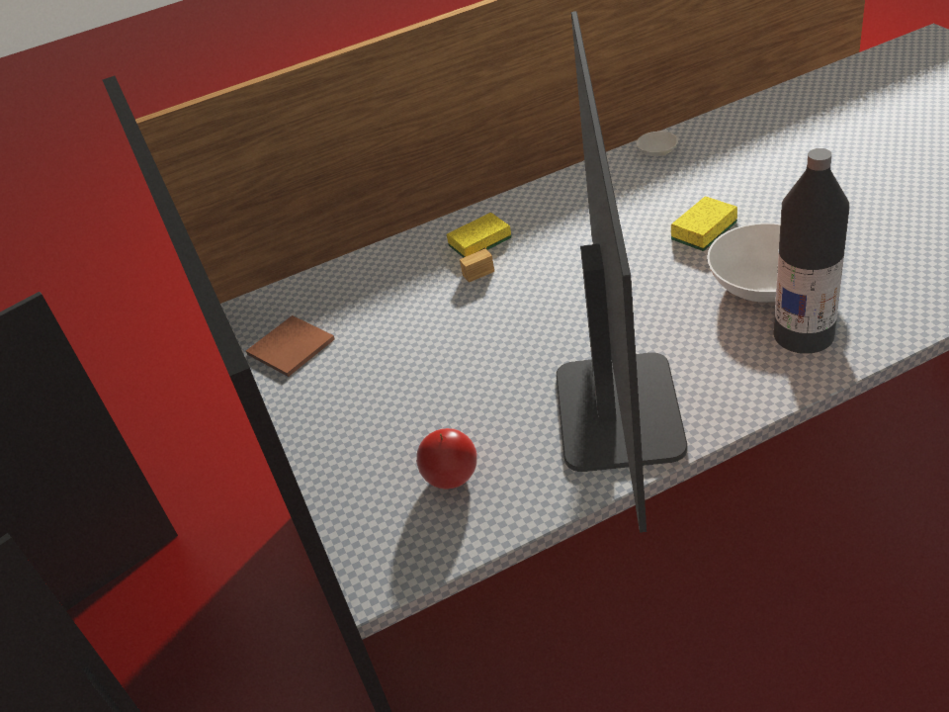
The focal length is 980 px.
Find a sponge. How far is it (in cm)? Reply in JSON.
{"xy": [478, 235], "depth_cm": 176.4}
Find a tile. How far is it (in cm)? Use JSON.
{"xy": [290, 345], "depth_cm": 164.0}
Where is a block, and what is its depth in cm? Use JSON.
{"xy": [476, 265], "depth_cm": 169.6}
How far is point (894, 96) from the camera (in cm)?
195.2
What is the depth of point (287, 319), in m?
1.695
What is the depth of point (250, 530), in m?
2.482
